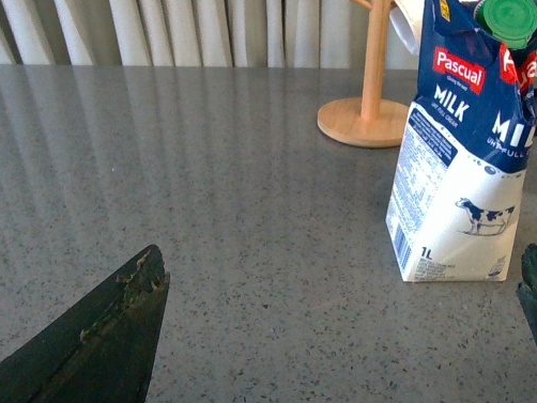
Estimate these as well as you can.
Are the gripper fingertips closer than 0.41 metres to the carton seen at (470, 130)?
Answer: yes
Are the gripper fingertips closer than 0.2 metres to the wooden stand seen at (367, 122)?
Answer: no
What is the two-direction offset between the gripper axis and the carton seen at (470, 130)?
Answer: right 0.090 metres / down 0.037 metres
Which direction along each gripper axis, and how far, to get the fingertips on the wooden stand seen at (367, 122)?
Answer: right 0.075 metres / down 0.144 metres / forward 0.384 metres
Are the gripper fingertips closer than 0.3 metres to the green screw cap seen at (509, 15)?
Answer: yes
